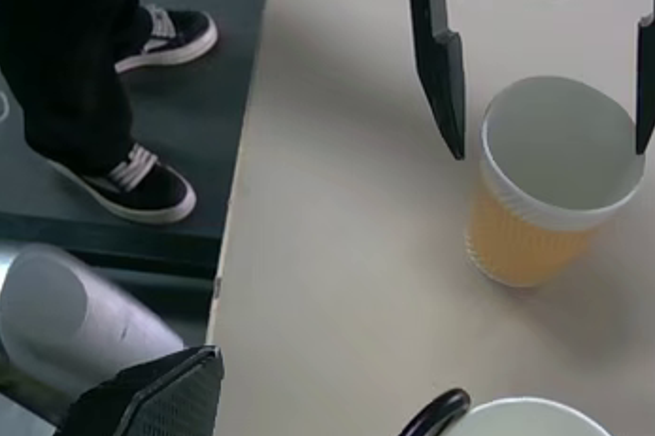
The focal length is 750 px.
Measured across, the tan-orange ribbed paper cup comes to 6.4 cm.
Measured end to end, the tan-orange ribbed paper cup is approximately 9.6 cm.
